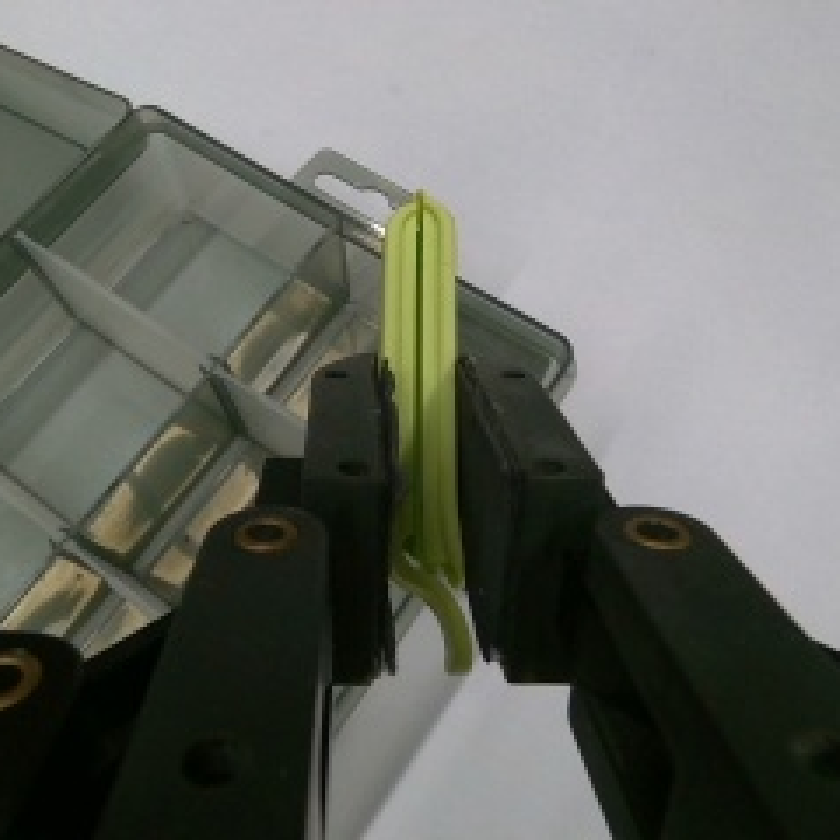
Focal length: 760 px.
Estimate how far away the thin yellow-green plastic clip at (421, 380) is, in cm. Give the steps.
Real size ≈ 5.2 cm
Opposite edges: (414, 194), (431, 607)
Apparent size = √((431 − 414)² + (607 − 194)²) = 413 px
Depth = focal length × real size / apparent size = 760 × 5.2 / 413 = 9.6 cm
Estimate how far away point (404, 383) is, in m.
0.095
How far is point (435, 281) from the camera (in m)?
0.096
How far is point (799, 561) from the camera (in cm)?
18.7
